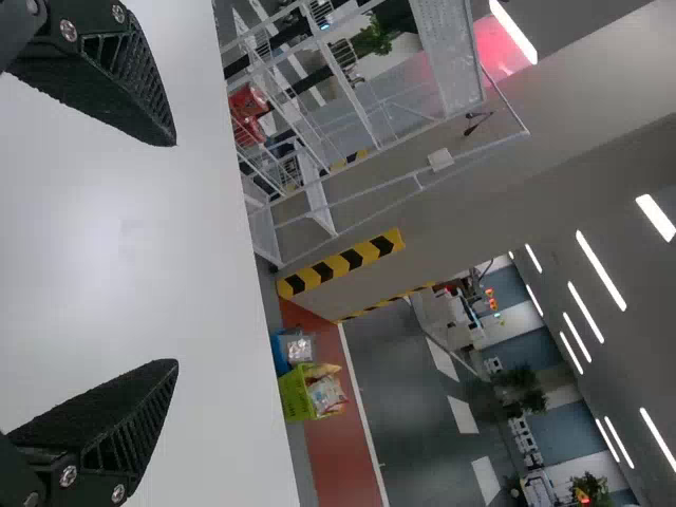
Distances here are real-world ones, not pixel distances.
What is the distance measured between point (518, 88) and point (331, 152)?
3.757ft

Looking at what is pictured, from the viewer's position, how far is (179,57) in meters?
0.64

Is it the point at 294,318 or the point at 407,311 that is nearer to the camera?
the point at 294,318

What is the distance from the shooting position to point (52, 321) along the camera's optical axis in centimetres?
27.9

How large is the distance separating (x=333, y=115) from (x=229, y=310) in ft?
8.44

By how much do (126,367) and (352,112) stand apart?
8.268 ft

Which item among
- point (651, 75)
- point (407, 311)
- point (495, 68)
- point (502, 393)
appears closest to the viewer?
point (651, 75)

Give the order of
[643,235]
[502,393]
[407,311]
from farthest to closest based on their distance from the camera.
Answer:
1. [502,393]
2. [407,311]
3. [643,235]

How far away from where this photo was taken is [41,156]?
330 millimetres

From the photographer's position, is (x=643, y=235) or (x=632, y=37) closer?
(x=632, y=37)

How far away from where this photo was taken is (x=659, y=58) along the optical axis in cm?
201.7

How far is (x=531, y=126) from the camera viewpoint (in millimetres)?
2169

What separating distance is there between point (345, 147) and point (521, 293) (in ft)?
28.12

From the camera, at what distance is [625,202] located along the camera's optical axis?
8.440ft

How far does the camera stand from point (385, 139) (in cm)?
258.6

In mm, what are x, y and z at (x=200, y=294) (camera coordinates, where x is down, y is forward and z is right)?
(46, 438, -150)

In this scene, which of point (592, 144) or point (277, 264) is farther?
point (277, 264)

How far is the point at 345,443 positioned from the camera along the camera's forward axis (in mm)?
2497

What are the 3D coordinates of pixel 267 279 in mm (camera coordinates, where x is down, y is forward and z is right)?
(166, 2444, -439)

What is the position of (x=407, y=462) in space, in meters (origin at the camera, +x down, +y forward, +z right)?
(1.717, 3.357, 0.522)

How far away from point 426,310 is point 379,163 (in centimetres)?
471.8

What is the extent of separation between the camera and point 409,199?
7.590 feet

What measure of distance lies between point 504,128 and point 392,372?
2.63 metres
